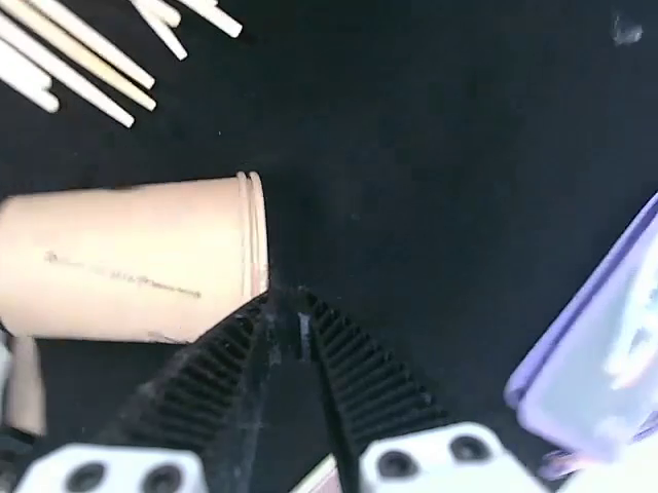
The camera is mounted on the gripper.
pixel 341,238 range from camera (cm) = 25.6
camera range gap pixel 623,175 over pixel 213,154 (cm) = 9.8
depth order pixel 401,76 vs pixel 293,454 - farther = pixel 293,454
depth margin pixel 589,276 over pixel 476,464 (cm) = 26.0
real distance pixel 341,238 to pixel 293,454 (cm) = 14.2
